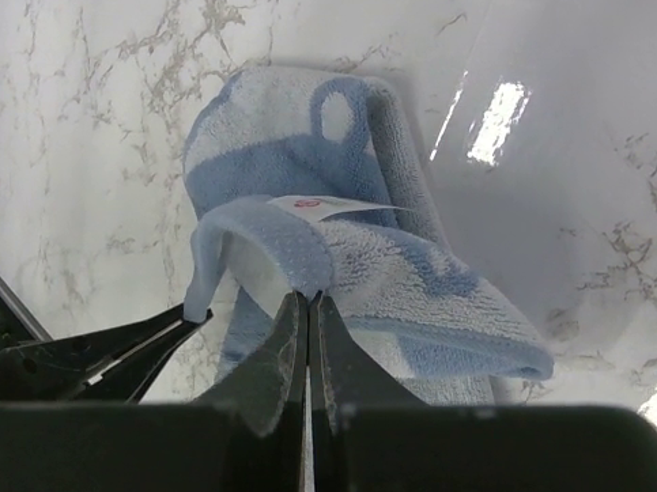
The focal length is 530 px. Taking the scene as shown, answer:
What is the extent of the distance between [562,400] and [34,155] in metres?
0.442

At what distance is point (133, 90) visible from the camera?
1.143 feet

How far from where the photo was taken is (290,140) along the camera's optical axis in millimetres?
242

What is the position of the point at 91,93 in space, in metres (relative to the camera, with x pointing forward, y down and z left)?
(0.379, -0.111, 0.172)

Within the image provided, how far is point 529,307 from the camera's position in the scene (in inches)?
8.59

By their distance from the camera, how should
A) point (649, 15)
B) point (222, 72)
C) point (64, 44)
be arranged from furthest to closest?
point (64, 44), point (222, 72), point (649, 15)

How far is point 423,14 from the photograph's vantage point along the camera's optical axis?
0.724 feet

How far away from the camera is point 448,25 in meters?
0.215

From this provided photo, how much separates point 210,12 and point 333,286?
21.0 cm

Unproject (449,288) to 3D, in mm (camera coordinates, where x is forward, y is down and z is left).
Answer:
(186, 15, -42)

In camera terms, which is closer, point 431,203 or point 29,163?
point 431,203

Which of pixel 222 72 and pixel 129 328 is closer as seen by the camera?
pixel 129 328

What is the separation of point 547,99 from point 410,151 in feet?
0.188

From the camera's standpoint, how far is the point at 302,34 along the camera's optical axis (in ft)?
0.850

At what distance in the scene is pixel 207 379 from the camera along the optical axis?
0.359m

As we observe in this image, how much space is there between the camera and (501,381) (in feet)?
0.760
